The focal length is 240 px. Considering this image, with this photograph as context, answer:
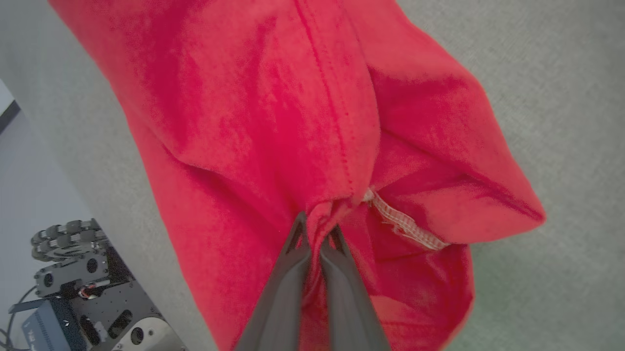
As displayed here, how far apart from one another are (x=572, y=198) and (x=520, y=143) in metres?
0.038

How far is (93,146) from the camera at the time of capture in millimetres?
192

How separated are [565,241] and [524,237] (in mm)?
21

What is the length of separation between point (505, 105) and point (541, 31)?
59mm

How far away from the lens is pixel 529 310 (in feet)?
0.383

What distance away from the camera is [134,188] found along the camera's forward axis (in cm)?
17.4

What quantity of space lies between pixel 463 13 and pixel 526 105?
0.070 m

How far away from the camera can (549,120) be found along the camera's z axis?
130mm

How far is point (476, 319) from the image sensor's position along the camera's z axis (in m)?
0.120

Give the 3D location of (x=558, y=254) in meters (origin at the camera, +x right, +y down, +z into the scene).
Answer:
(0.125, 0.040, 0.118)

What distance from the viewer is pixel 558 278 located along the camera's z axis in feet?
0.382

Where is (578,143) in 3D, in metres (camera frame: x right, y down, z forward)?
(0.145, -0.017, 0.126)

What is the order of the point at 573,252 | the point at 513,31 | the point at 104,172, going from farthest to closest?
the point at 104,172 > the point at 513,31 > the point at 573,252

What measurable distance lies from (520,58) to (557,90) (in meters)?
0.028

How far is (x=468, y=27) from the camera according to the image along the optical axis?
148 millimetres

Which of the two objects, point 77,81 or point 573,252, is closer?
point 573,252

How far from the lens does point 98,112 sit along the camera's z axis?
194 millimetres

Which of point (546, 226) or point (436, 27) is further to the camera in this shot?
point (436, 27)

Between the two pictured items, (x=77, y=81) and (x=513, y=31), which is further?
(x=77, y=81)

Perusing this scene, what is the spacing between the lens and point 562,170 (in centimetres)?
12.4

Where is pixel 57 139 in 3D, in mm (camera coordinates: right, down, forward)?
(-226, -32, 206)

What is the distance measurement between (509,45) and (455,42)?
32mm

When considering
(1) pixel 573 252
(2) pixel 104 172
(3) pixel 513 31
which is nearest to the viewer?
(1) pixel 573 252
